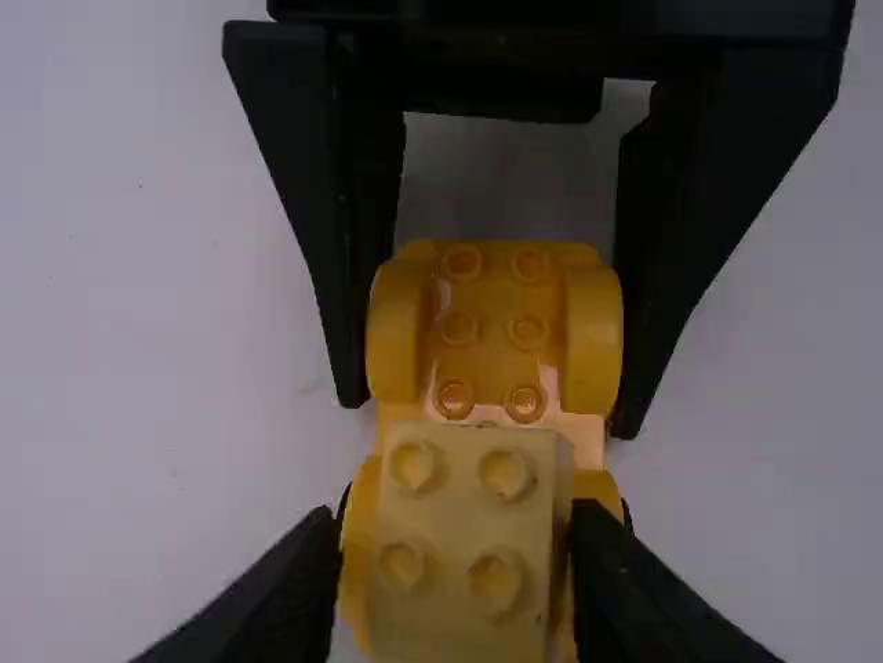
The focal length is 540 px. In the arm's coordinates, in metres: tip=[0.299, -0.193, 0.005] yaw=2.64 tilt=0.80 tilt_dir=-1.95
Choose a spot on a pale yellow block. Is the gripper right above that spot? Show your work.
Pale yellow block: pixel (461, 546)
Spot straight below the gripper: (456, 532)
Gap right in the image ~ 0.002 m
Gap up in the image ~ -0.002 m
Image right, in the arm's axes = (cos(yaw), sin(yaw)) = (cos(2.64), sin(2.64)) = (-0.877, 0.481)
Image up, in the arm's axes = (-sin(yaw), cos(yaw)) = (-0.481, -0.877)
Move = gap right * image right + gap up * image up = 0.002 * (-0.877, 0.481) + (-0.002) * (-0.481, -0.877) = (-0.001, 0.003) m
Goal = tip + move = (0.299, -0.193) + (-0.001, 0.003) = (0.298, -0.190) m
Length of the move = sqrt((-0.001)**2 + 0.003**2) = 0.003 m
Lined up (within 0.02 m)? 0.003 < 0.02, so yes
